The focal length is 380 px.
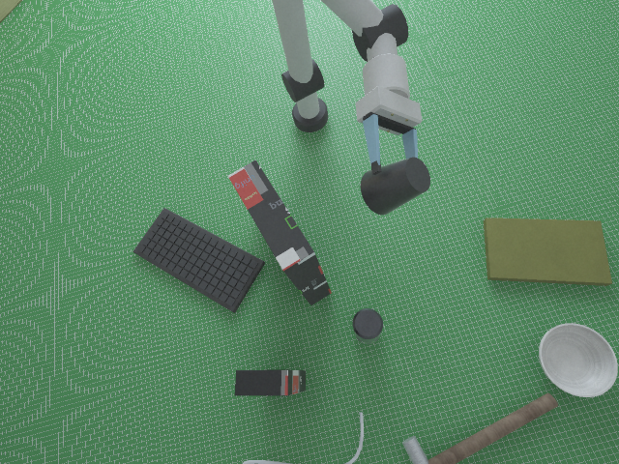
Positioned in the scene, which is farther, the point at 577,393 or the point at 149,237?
the point at 149,237

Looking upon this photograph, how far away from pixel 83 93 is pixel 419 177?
106.1 cm

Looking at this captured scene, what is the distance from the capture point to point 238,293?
32.70 inches

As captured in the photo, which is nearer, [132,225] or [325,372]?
[325,372]

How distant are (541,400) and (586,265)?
28.0 cm

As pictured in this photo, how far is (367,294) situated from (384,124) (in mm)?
361

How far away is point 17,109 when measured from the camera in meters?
1.144

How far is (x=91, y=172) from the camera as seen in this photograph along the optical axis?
102.3 centimetres

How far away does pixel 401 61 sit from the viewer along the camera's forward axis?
630mm

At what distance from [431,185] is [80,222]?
0.879 meters

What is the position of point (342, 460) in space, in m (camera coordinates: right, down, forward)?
(0.062, 0.427, 0.708)

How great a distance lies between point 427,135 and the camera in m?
0.921

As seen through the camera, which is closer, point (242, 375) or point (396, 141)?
point (242, 375)

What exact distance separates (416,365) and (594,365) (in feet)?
1.042

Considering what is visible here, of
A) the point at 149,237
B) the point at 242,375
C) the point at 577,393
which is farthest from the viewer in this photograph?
the point at 149,237

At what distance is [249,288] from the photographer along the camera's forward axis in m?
0.841

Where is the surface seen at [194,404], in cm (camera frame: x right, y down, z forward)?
(-23.6, 35.5, 77.9)

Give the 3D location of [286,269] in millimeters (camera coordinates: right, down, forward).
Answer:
(-32, 53, 539)

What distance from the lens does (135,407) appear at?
79.3 cm

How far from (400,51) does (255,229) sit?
621 mm

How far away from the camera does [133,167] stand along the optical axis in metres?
1.009

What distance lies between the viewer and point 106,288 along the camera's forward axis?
89.7 cm

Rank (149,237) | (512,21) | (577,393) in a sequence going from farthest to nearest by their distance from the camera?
(512,21), (149,237), (577,393)
